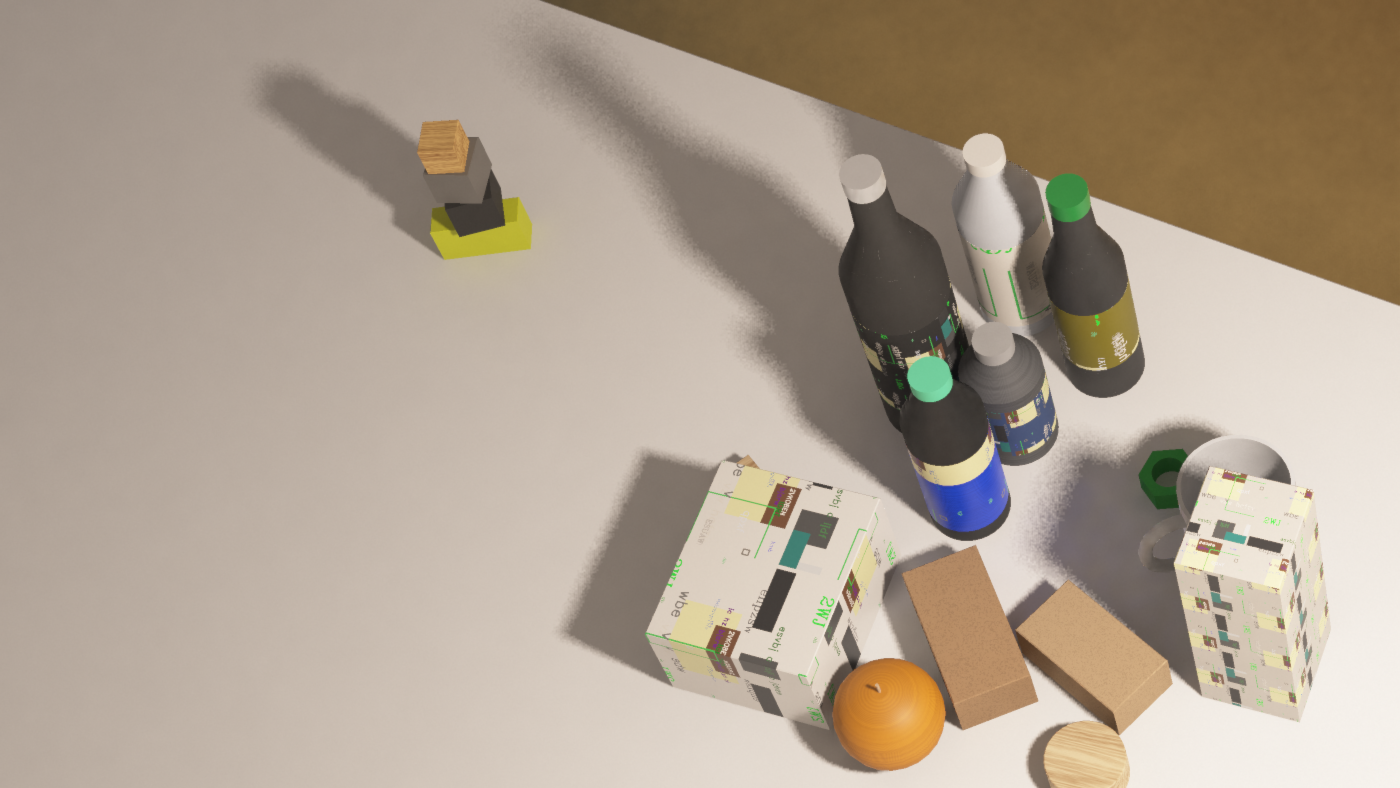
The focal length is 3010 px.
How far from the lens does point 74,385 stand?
252.7cm

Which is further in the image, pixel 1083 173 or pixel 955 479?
pixel 1083 173

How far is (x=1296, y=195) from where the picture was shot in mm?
3339

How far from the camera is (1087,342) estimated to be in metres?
2.22

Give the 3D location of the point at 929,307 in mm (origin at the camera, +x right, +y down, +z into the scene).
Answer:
(165, -62, 2165)

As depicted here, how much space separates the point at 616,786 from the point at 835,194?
0.54 m

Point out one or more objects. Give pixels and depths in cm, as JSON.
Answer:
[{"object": "cube", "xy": [443, 147], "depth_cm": 237.4}, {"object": "block", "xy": [486, 239], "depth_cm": 247.9}]

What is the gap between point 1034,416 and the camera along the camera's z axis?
222.6 cm

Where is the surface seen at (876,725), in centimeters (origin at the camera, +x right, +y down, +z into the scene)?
(12.4, 23.3, 211.1)

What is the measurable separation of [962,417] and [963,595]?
13.6 centimetres

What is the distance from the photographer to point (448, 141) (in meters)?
2.38

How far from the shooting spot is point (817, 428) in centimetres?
233.3

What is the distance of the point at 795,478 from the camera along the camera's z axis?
221.0cm

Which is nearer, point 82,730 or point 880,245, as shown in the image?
point 880,245

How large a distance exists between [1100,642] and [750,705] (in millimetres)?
264

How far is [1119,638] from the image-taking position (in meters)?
2.13

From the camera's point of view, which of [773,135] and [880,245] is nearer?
[880,245]

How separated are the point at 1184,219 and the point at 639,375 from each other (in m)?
1.14
